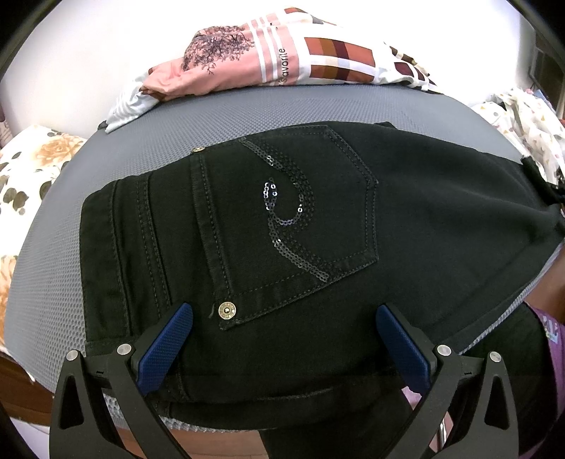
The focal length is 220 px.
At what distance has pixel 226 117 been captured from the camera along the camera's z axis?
28.9 centimetres

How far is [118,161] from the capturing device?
0.25 meters

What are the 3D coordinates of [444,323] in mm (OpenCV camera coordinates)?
(103, 55, 104)

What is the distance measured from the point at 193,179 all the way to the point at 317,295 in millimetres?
99

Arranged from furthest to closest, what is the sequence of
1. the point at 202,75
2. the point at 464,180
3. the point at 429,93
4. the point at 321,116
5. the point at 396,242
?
the point at 429,93 → the point at 202,75 → the point at 321,116 → the point at 464,180 → the point at 396,242

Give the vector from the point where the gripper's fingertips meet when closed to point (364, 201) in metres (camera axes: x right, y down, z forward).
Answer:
(0.053, -0.059, 0.002)

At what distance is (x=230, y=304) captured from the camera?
10.3cm

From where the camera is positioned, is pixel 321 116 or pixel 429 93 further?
pixel 429 93

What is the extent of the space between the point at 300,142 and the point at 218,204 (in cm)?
7.1

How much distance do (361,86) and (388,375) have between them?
1.721ft

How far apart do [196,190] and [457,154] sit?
24.6 centimetres

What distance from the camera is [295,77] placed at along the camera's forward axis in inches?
13.69

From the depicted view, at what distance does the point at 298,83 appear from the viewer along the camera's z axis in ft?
1.20

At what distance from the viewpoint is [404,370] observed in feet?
0.22

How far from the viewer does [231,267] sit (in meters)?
0.11

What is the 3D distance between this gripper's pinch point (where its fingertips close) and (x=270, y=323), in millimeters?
30

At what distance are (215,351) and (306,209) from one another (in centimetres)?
9.2

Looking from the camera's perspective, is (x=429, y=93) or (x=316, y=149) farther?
(x=429, y=93)

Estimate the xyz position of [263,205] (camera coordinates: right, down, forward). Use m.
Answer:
(-0.011, -0.019, 0.124)

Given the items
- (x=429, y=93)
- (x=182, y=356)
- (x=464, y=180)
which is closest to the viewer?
(x=182, y=356)

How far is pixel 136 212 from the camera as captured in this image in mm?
111

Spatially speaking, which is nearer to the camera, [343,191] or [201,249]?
[201,249]

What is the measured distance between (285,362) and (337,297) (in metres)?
0.04

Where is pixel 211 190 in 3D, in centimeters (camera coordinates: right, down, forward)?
(-4.2, -2.8, 12.0)

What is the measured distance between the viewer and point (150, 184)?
0.12m

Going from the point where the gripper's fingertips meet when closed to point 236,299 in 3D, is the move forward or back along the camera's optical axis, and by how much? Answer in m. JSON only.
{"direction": "back", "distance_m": 0.026}

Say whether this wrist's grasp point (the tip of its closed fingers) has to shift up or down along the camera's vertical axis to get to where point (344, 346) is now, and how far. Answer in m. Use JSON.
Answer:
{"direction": "down", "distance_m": 0.020}
